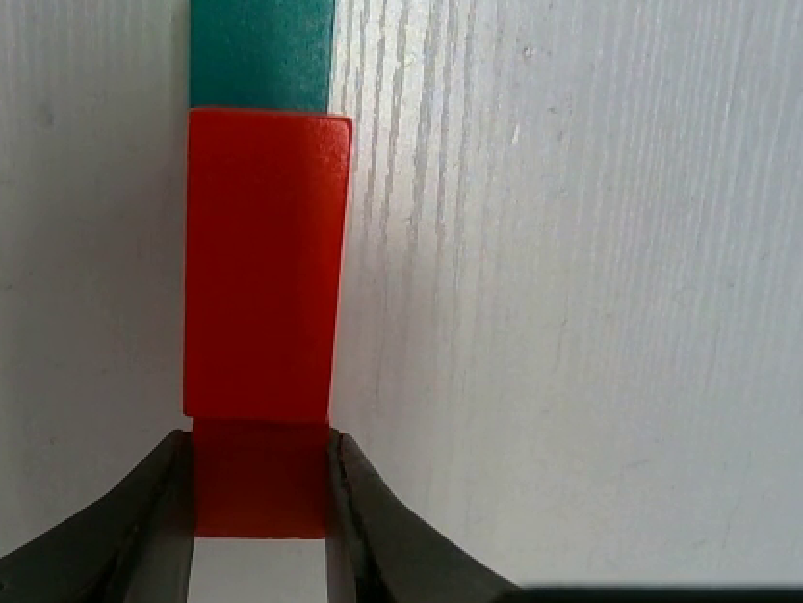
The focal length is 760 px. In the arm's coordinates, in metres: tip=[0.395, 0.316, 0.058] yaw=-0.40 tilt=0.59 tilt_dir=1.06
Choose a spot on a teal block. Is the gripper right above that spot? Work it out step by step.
Teal block: pixel (260, 33)
Spot straight below the gripper: (263, 449)
Gap right in the image: about 0.000 m
Gap up in the image: about 0.076 m
Image right, in the arm's axes = (cos(yaw), sin(yaw)) = (cos(-0.40), sin(-0.40)) = (0.921, -0.389)
Image up, in the arm's axes = (-sin(yaw), cos(yaw)) = (0.389, 0.921)
Move = gap right * image right + gap up * image up = 0.000 * (0.921, -0.389) + 0.076 * (0.389, 0.921) = (0.030, 0.070) m
Target = tip + move = (0.395, 0.316) + (0.030, 0.070) = (0.425, 0.386) m
Length of the move = sqrt(0.030^2 + 0.070^2) = 0.076 m
Lined up (within 0.02 m)? 0.076 >= 0.02, so no
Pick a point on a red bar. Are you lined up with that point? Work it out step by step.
Red bar: pixel (266, 288)
Spot straight below the gripper: (263, 449)
Gap right in the image: about 0.001 m
Gap up in the image: about 0.036 m
Image right, in the arm's axes = (cos(yaw), sin(yaw)) = (cos(-0.40), sin(-0.40)) = (0.921, -0.389)
Image up, in the arm's axes = (-sin(yaw), cos(yaw)) = (0.389, 0.921)
Move = gap right * image right + gap up * image up = 0.001 * (0.921, -0.389) + 0.036 * (0.389, 0.921) = (0.015, 0.033) m
Target = tip + move = (0.395, 0.316) + (0.015, 0.033) = (0.410, 0.349) m
Length of the move = sqrt(0.015^2 + 0.033^2) = 0.036 m
Lined up (within 0.02 m)? 0.036 >= 0.02, so no
